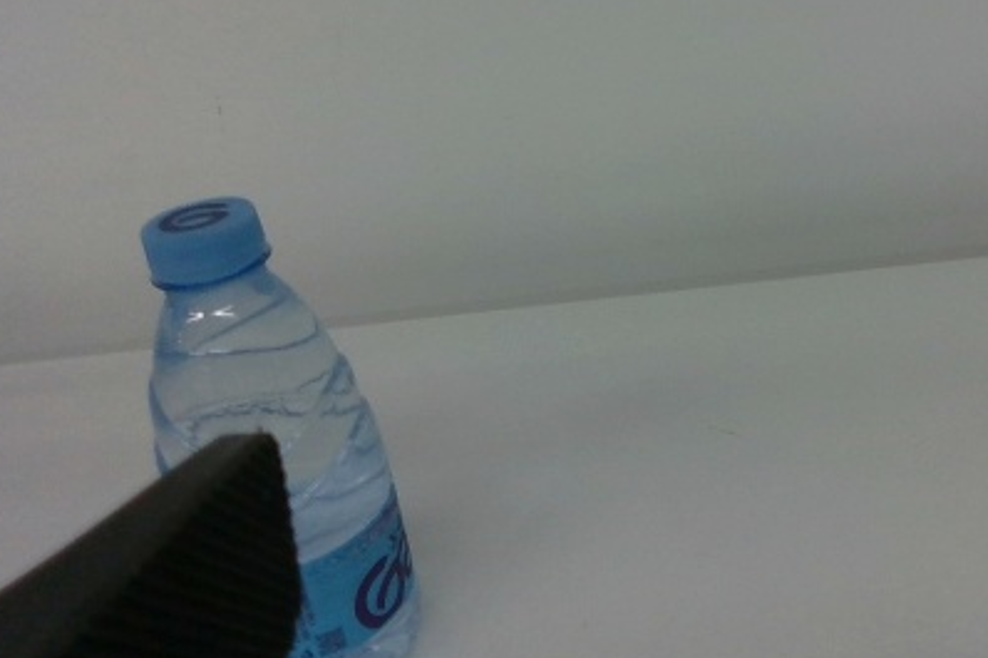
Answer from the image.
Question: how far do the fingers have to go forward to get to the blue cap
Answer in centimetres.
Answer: 20.1 cm.

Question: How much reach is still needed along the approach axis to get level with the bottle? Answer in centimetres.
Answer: 19.0 cm.

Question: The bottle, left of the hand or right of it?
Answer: Left.

